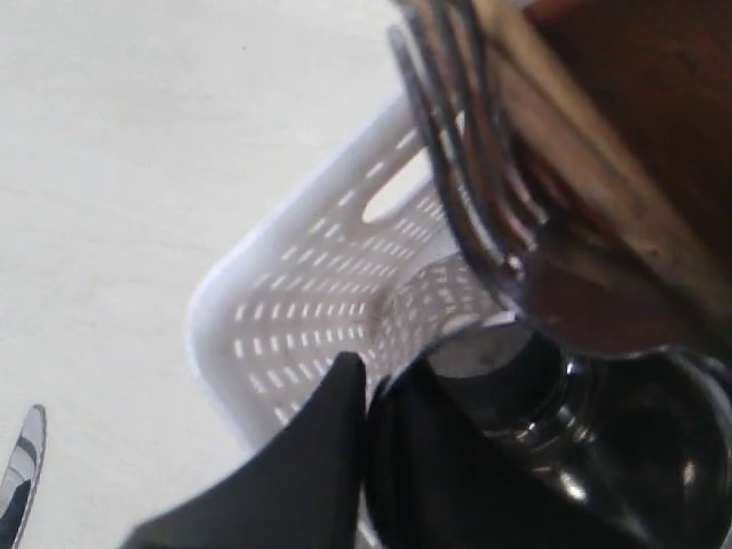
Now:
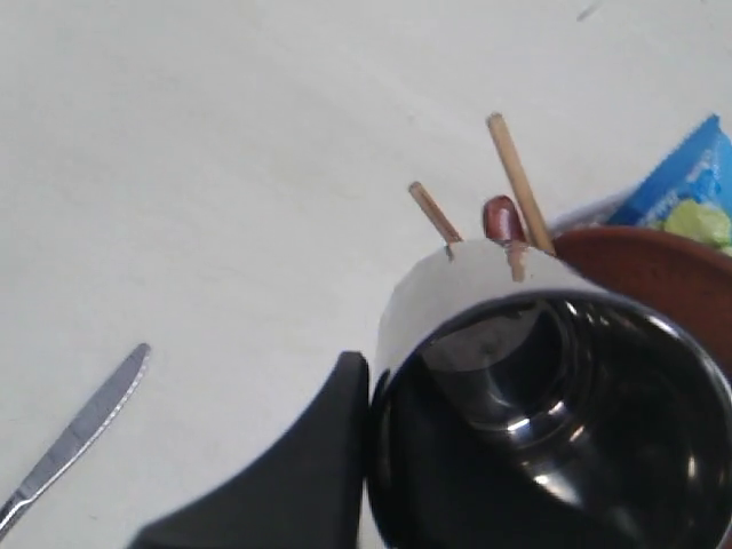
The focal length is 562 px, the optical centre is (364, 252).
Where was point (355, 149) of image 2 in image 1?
[209, 56]
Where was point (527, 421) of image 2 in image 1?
moved
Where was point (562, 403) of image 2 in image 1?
moved
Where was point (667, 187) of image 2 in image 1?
out of view
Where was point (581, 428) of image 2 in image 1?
moved
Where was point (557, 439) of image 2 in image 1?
moved
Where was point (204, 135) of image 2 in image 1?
[24, 116]
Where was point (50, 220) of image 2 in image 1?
out of view
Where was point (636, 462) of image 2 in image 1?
moved
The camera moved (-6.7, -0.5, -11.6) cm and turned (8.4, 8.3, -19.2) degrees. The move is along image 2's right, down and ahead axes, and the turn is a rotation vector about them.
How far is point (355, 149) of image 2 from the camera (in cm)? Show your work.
Match in image 1: (209, 56)
Lens distortion: small
Without the rotation = (209, 56) rotated by (-8.4, -8.3, 19.2) degrees = (189, 84)
Shift in x = 189 - 355 = -166 px
Pixels from centre = 189 - 364 = -175 px
Depth = (focal length * move right - pixels from centre * move ahead) / shift = (562 * (-6.7) - (-175) * (-11.6)) / (-166) = (-3765.4 - 2030) / (-166) = -5795.4 / (-166) = 34.9 cm
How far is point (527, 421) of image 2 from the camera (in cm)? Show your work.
Match in image 1: it moved, so can't triangulate
Depth ≈ 15.5 cm
